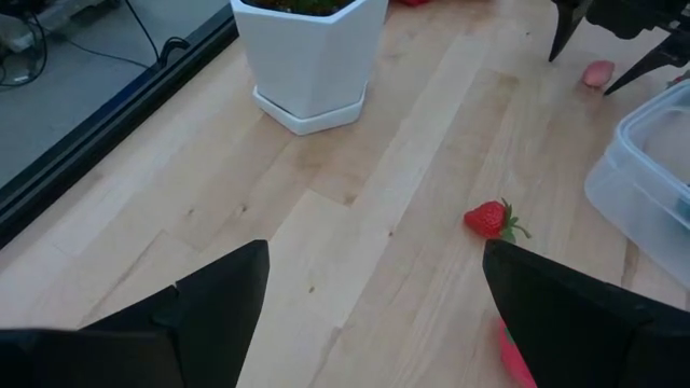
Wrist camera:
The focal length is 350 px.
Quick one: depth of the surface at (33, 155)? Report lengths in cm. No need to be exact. 150 cm.
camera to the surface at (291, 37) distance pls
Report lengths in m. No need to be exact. 0.27 m.
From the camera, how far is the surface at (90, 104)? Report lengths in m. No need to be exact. 1.65 m.
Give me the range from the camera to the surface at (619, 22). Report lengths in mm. 306 mm.
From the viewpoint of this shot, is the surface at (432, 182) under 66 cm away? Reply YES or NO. YES.
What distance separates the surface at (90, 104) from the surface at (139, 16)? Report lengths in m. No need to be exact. 0.64 m.
